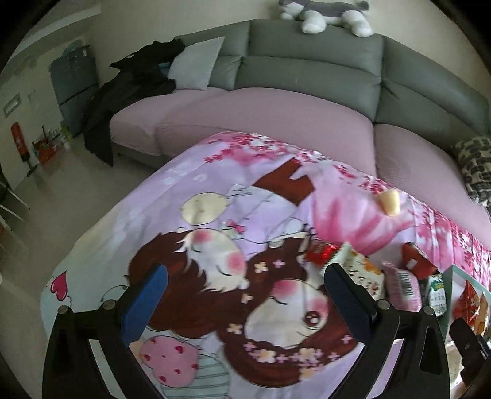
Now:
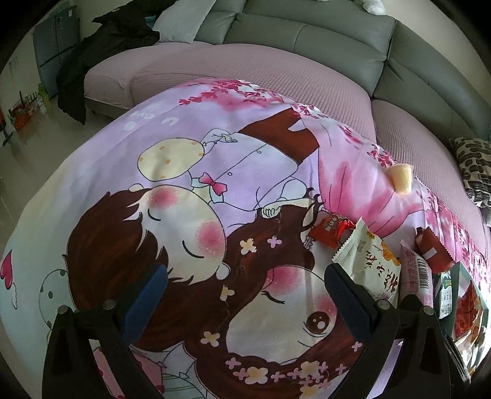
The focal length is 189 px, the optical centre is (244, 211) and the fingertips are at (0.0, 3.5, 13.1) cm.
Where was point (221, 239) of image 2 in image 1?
[242, 263]
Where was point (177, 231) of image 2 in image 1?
[213, 259]
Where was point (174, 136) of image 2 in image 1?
[205, 191]
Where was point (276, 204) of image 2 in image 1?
[280, 238]
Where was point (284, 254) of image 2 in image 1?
[286, 272]
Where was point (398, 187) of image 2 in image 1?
[387, 210]
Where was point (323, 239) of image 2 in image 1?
[314, 260]
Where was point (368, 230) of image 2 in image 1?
[353, 250]
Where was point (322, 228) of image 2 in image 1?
[314, 252]
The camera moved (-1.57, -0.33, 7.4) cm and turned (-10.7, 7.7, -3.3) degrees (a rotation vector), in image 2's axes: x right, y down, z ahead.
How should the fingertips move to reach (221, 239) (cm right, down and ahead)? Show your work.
Match in image 1: (242, 263)
Lens distortion: too large to triangulate
Estimated depth ≈ 14.5 cm
Right of the camera = (x - centre x) · depth / focal length = (221 - 244) · 14.5 / 189 = -1.8 cm
Down from the camera = (y - centre y) · depth / focal length = (239 - 211) · 14.5 / 189 = 2.1 cm
Offset = (right, down, depth) - fingertips = (-1.8, 2.1, 14.5) - (0.0, 3.5, 13.1) = (-1.8, -1.4, 1.4) cm
Between the fingers? no
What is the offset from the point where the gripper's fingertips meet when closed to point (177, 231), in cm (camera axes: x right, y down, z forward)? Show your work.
Match in image 1: (213, 259)
Lens distortion: small
With the camera's turn undone = (213, 259) rotated by (10.7, -7.7, 3.3) degrees = (186, 221)
Shift in y = 221 - 231 = -10 px
Pixels from centre = 221 - 211 = 10 px
Depth = (focal length · move down - pixels from centre · move ahead) / shift = (189 · (-0.33) - 10 · 7.4) / (-10) = (-62.37 - 74) / (-10) = -136.37 / (-10) = 13.6 cm
Right of the camera ≈ -5.0 cm
Down from the camera ≈ 1.5 cm
Offset = (right, down, depth) - fingertips = (-5.0, 1.5, 13.6) - (0.0, 3.5, 13.1) = (-5.0, -2.0, 0.5) cm
Between the fingers? no
